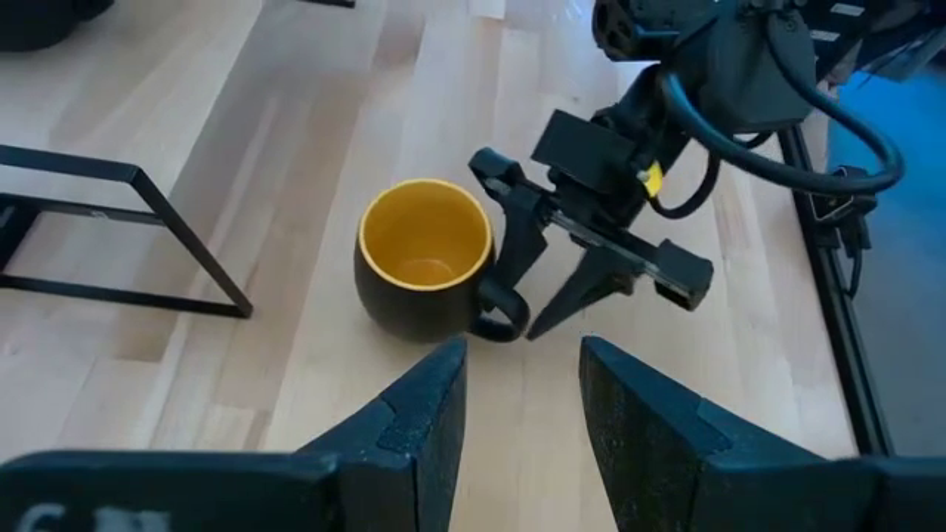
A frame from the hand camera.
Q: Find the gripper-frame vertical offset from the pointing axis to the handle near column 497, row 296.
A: 70 mm down
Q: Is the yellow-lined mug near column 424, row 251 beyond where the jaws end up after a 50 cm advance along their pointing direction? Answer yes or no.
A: no
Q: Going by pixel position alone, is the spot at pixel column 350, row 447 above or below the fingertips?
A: below
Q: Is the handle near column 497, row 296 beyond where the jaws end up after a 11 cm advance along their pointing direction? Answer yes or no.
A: yes
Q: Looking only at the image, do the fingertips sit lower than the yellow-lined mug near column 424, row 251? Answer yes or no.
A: yes
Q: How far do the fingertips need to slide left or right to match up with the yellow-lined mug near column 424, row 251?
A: 52 mm left
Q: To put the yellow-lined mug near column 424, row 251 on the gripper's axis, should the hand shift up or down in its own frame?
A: down
